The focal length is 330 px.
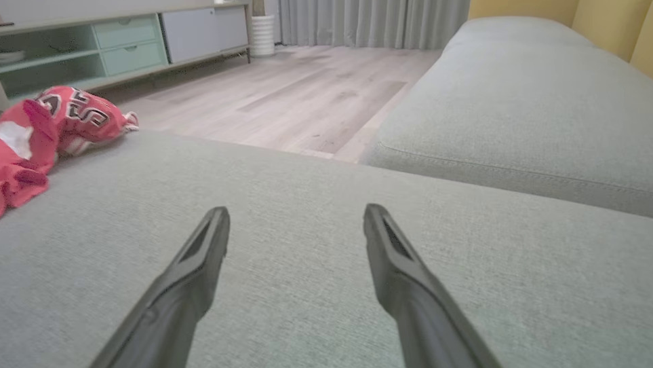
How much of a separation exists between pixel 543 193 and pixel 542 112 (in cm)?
17.7

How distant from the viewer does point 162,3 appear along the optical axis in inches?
95.65

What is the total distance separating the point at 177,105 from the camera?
6.235 ft

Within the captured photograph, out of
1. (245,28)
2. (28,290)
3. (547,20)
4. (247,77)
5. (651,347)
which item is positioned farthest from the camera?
(245,28)

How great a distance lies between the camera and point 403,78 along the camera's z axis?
2.368 meters

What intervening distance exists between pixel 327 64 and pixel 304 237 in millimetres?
2794

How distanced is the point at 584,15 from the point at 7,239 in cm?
252.0

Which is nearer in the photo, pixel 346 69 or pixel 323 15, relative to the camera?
pixel 346 69

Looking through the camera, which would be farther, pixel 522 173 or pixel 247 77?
pixel 247 77

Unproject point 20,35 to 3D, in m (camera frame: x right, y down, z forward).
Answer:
(-1.603, -0.784, 1.558)

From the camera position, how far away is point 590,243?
0.848 feet

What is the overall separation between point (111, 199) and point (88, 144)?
7.28 inches

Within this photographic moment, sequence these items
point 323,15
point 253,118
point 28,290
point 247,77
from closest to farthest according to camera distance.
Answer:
point 28,290, point 253,118, point 247,77, point 323,15

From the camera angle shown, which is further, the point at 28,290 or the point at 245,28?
the point at 245,28

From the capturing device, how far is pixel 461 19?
3210mm

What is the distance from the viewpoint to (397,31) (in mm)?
3466

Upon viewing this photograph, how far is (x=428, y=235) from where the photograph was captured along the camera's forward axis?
0.260 meters

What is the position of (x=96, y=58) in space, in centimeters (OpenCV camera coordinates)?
(-131.5, -72.4, 177.9)

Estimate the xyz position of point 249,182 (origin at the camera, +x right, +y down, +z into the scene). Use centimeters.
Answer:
(-8.0, -0.1, 33.7)

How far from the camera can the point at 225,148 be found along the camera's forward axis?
17.63 inches

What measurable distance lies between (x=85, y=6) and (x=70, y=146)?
2188 millimetres

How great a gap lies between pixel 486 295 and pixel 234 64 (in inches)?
123.76

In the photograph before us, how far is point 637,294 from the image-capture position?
0.213 metres
